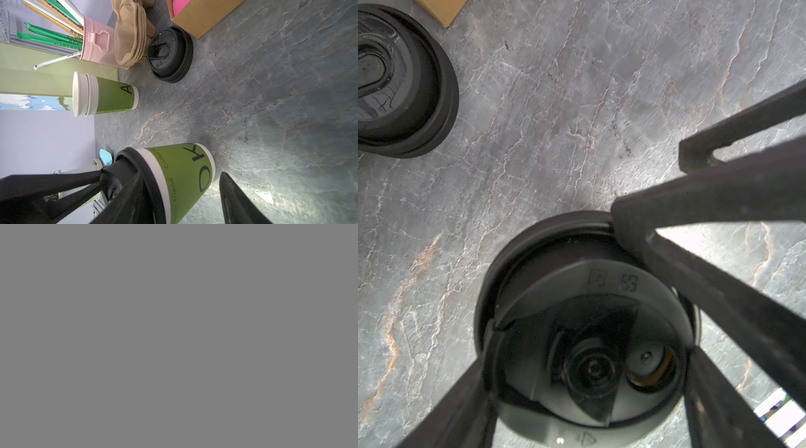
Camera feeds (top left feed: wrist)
The straight-line distance between the gripper tips and the lidded green cup located at column 184, row 174 is 1.3 inches.
